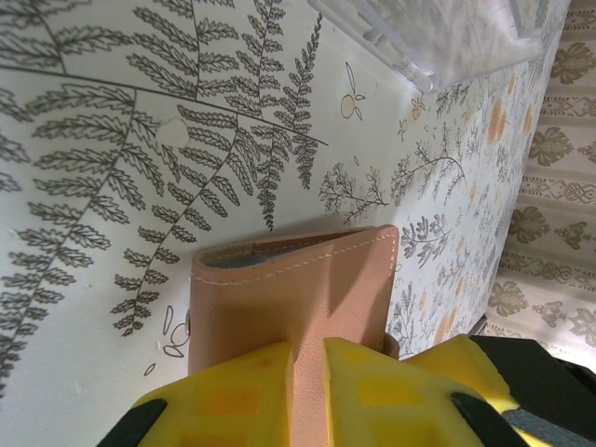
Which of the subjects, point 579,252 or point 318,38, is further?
point 579,252

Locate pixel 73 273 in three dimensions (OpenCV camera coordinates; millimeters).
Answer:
(-41, 9, 64)

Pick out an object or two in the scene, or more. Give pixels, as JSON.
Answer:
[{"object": "grey-blue lining strip", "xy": [232, 262]}]

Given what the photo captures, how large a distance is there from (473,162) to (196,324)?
0.904ft

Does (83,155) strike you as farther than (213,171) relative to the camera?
No

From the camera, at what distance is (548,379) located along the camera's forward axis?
10.6cm

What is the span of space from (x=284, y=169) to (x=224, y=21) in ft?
0.133

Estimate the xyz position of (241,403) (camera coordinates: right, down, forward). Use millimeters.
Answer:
(-11, 32, 65)

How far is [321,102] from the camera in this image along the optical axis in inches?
4.35

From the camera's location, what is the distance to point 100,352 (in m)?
0.072

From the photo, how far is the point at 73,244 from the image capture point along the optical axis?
0.063m

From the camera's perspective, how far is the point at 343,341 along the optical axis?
87mm

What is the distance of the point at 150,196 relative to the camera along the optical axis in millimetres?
72

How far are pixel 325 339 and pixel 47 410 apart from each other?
0.058 meters

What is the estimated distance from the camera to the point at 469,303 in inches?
18.27

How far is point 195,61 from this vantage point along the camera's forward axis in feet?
0.240

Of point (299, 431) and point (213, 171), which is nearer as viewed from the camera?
point (213, 171)

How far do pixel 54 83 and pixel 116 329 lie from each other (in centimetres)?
4.7
